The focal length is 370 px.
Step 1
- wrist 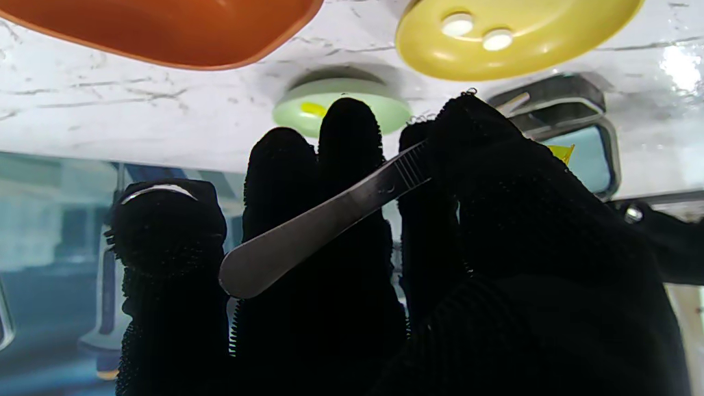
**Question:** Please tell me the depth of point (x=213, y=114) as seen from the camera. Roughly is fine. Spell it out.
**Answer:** Thirty-one centimetres

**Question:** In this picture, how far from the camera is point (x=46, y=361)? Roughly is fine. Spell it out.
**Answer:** Fifty-one centimetres

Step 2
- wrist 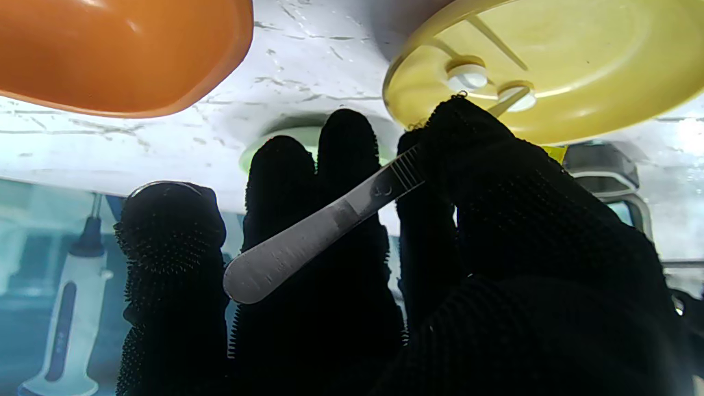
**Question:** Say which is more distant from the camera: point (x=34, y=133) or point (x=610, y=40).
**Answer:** Point (x=34, y=133)

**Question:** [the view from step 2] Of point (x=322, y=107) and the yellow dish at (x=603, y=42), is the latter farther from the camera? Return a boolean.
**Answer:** False

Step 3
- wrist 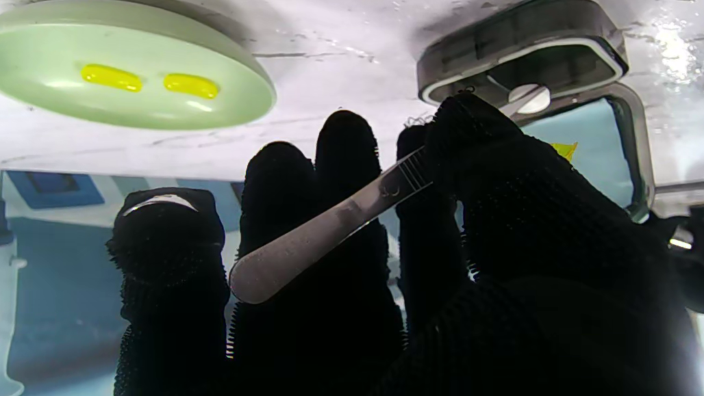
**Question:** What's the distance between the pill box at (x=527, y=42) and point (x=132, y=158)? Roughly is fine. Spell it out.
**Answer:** Thirty-one centimetres

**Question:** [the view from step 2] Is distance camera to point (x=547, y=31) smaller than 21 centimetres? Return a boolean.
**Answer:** True

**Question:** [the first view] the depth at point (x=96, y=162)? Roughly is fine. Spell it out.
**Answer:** Sixty centimetres

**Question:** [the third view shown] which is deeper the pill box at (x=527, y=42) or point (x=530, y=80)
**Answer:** Point (x=530, y=80)

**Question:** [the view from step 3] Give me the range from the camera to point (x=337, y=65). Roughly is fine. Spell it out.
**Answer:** Seventeen centimetres

